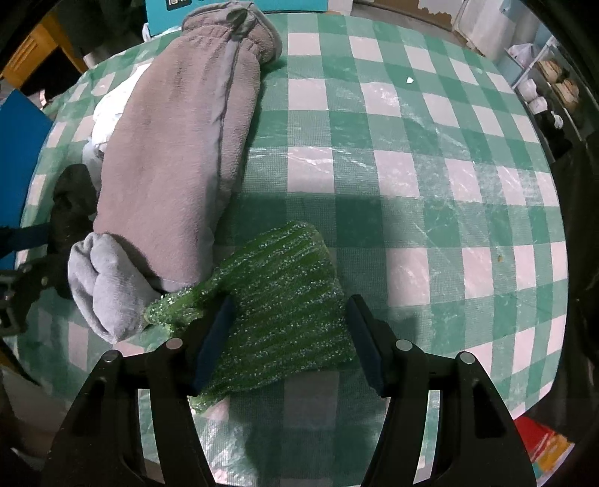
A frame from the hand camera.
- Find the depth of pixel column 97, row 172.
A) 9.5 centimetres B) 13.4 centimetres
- B) 13.4 centimetres
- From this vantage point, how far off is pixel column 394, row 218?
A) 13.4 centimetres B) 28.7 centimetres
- A) 13.4 centimetres
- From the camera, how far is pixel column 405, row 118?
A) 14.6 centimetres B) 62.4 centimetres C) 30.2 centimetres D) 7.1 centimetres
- A) 14.6 centimetres
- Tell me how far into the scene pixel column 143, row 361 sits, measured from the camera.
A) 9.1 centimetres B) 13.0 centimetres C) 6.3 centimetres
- C) 6.3 centimetres
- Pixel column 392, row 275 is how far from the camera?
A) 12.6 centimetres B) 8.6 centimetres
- A) 12.6 centimetres
